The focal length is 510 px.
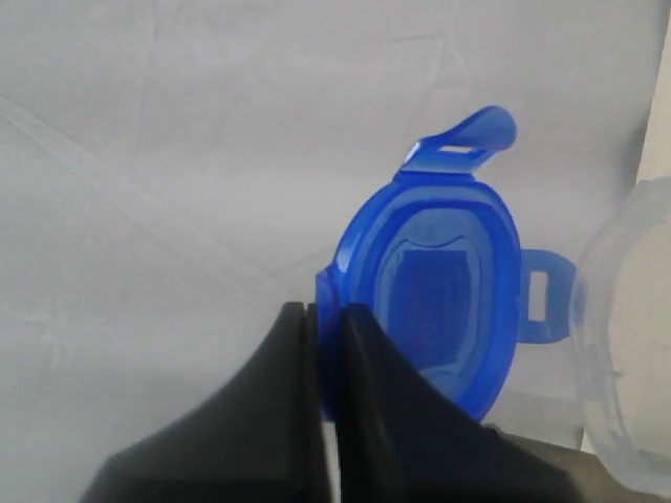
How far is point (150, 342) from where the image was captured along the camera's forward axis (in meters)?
0.500

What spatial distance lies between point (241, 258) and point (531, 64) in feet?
1.034

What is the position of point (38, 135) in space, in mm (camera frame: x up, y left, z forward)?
(88, 281, 497)

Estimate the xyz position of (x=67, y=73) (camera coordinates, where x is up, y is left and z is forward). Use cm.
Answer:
(14.6, 25.1, 49.2)

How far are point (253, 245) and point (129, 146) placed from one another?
0.150m

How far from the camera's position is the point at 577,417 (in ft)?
1.603

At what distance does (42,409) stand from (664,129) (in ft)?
2.009

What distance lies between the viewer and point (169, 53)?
1.587 feet

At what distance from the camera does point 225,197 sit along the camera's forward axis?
48.6 centimetres

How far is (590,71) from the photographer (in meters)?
0.459

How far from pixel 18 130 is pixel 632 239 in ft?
1.851

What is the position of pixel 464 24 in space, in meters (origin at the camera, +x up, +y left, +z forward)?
(0.180, -0.116, 0.459)

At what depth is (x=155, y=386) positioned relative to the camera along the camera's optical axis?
0.503m

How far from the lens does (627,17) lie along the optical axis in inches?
17.84

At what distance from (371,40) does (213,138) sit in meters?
0.171

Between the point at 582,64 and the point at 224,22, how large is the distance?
32.2cm

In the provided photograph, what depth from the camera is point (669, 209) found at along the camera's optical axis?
395 millimetres

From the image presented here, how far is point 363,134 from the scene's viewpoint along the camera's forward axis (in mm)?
474
